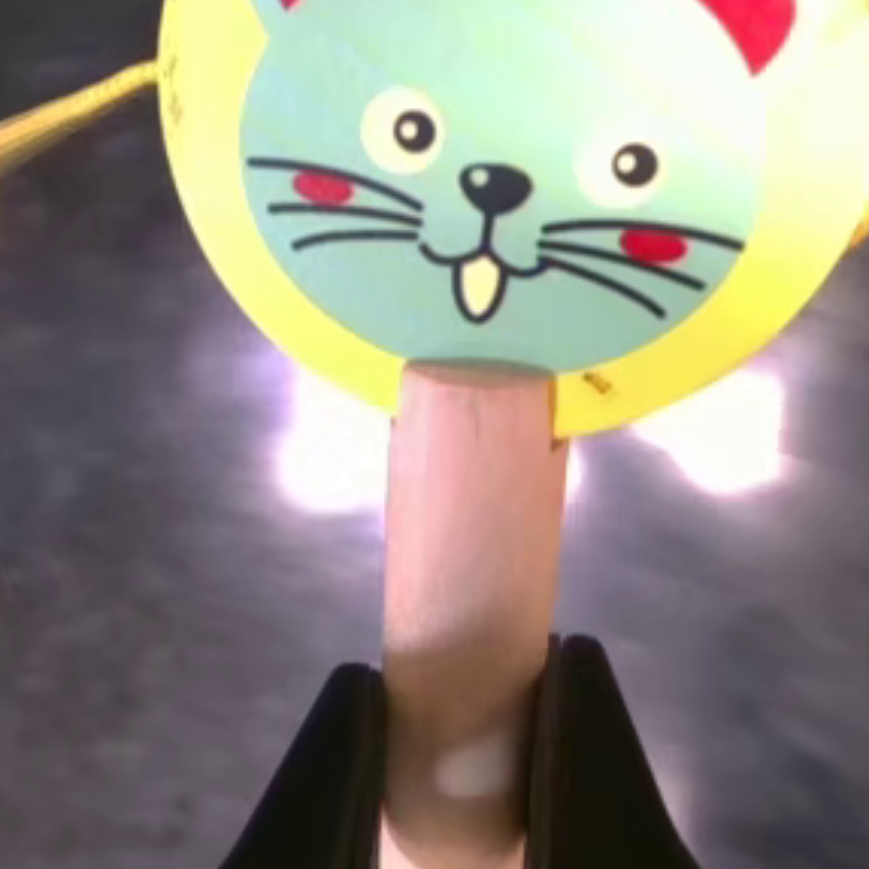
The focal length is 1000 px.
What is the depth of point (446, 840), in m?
0.088
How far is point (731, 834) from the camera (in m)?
0.267
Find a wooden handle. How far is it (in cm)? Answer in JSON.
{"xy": [476, 501], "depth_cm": 8.3}
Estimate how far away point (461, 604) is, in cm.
8.5
